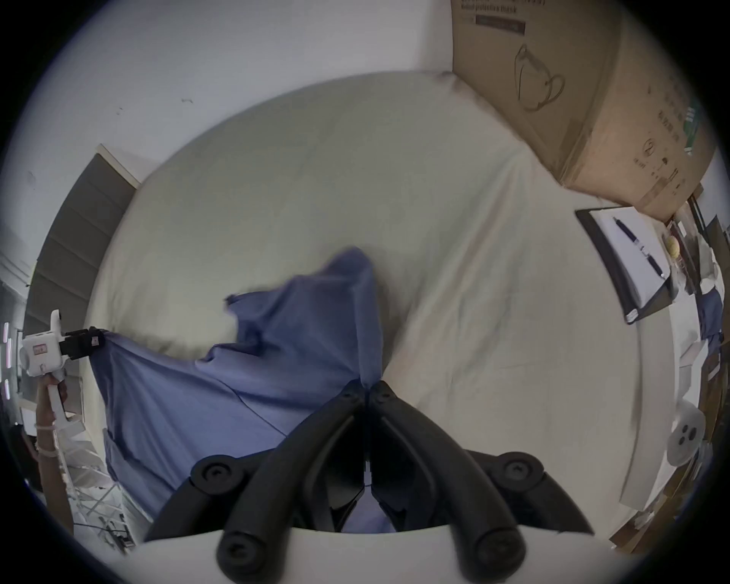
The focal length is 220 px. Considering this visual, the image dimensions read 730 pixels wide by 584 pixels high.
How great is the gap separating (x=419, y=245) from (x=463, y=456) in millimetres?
178

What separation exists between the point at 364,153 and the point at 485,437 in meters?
0.351

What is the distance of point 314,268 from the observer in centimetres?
20.8

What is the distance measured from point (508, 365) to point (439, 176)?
216 mm

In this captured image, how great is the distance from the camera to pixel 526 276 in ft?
0.565

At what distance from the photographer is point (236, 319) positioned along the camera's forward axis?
0.202 meters

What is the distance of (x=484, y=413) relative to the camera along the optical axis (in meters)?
0.141

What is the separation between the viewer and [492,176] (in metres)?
0.218

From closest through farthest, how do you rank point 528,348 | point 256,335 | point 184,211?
1. point 528,348
2. point 256,335
3. point 184,211

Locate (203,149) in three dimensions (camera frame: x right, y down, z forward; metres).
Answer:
(-0.474, -0.421, 0.427)

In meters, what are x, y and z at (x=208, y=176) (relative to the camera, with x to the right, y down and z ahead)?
(-0.330, -0.244, 0.336)

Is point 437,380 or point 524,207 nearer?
point 437,380

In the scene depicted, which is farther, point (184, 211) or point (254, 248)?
point (184, 211)

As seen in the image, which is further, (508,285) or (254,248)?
(254,248)

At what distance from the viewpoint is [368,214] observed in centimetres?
22.0

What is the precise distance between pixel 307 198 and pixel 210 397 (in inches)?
10.11

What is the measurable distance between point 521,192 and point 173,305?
0.492 meters

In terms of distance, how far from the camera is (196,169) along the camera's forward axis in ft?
1.238

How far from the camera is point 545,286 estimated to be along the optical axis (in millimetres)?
166

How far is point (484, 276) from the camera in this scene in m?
0.179

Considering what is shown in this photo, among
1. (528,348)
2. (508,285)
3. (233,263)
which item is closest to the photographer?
(528,348)

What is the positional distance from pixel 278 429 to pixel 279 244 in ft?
0.624

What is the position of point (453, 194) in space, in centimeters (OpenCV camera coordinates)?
(10.0, -11.0, 21.5)
